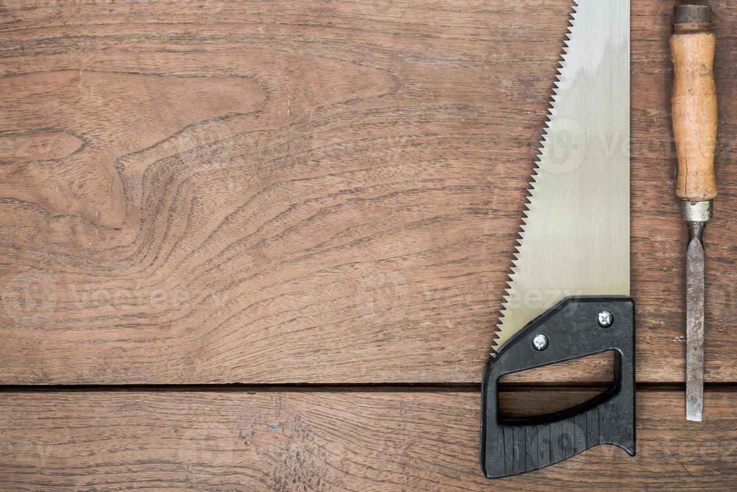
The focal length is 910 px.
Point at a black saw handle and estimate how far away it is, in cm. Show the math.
Pixel: (572, 423)
Endpoints: (498, 477), (625, 298)
Size in pixels = √((625 - 498)² + (477 - 298)²) = 219 px
Actual size ≈ 13.9 cm
Distance = focal length × actual size / size in pixels = 910 × 13.9 / 219 = 57.8 cm
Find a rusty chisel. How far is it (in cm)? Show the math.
Pixel: (693, 168)
Endpoints: (693, 4), (696, 420)
Size in pixels = √((696 - 693)² + (420 - 4)²) = 416 px
Actual size ≈ 25.5 cm
Distance = focal length × actual size / size in pixels = 910 × 25.5 / 416 = 55.8 cm
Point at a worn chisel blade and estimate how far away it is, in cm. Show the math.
Pixel: (695, 323)
Endpoints: (693, 421), (695, 224)
Size in pixels = √((695 - 693)² + (421 - 224)²) = 197 px
Actual size ≈ 12.5 cm
Distance = focal length × actual size / size in pixels = 910 × 12.5 / 197 = 57.7 cm
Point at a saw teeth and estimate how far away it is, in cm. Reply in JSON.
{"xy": [549, 117], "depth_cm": 58.8}
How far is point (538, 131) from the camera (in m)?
0.592
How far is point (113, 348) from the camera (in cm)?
59.5
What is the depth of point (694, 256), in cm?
57.7
